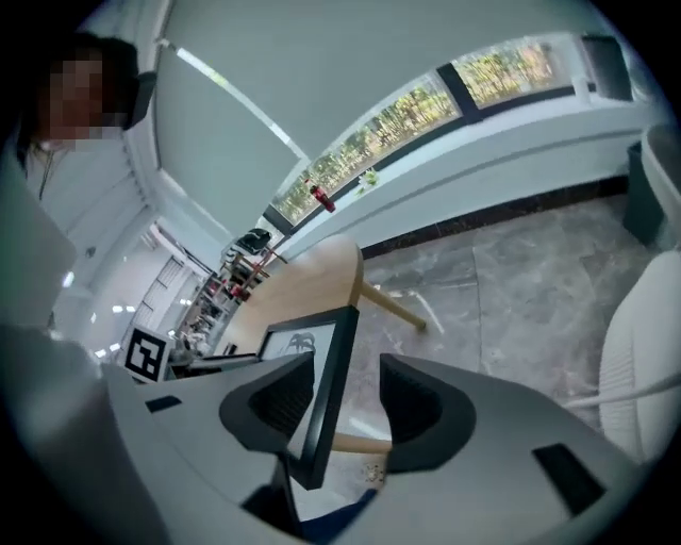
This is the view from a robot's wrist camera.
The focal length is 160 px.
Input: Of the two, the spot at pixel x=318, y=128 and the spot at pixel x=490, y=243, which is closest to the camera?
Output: the spot at pixel x=490, y=243
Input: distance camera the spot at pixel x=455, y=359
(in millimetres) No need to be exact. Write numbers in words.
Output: three hundred ninety-two millimetres
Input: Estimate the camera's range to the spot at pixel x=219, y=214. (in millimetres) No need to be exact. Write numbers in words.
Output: one thousand seven hundred eighty-eight millimetres
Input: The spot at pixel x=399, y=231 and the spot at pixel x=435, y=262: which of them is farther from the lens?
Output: the spot at pixel x=399, y=231
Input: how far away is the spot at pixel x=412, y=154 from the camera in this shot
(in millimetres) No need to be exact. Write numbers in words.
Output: six hundred seventy-four millimetres
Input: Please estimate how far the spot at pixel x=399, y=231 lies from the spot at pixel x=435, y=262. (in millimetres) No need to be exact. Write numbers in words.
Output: two hundred fifty-nine millimetres
